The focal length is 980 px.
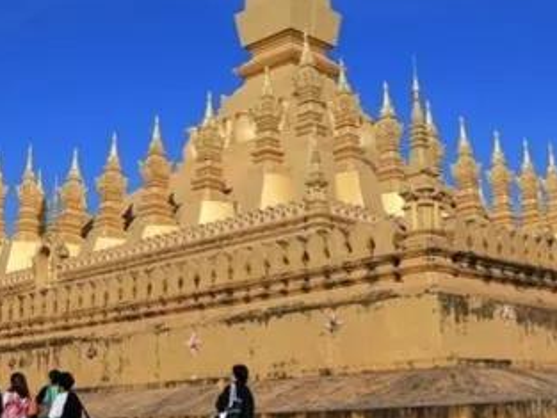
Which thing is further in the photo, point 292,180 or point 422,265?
point 292,180

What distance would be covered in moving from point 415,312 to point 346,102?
681 inches

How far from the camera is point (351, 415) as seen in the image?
38.7ft

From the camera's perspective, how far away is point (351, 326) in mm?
14475

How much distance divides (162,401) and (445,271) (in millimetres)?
5159

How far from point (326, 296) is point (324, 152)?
45.0 ft

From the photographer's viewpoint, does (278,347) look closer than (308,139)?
Yes

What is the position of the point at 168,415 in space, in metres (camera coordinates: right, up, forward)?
(-1.58, -2.95, 14.33)

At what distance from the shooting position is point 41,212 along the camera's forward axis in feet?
120

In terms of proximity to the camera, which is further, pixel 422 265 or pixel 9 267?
pixel 9 267

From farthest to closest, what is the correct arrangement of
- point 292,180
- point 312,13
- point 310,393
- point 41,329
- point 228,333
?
point 312,13 → point 292,180 → point 41,329 → point 228,333 → point 310,393

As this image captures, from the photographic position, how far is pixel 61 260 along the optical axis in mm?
30730

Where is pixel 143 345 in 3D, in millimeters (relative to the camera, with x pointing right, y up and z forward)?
(-2445, -2471, 18041)

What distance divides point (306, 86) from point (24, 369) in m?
12.7

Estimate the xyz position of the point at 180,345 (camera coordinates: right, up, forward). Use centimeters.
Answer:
(-170, -237, 1730)

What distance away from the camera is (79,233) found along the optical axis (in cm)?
3342

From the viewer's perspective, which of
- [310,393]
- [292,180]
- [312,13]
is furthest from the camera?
[312,13]

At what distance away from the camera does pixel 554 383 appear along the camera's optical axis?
13.3 m

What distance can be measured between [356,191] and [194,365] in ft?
37.3

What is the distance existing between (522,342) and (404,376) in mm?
2584

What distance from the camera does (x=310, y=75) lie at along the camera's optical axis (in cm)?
2954

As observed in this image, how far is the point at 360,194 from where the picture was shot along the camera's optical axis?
27.2m

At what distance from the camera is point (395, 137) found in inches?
1164
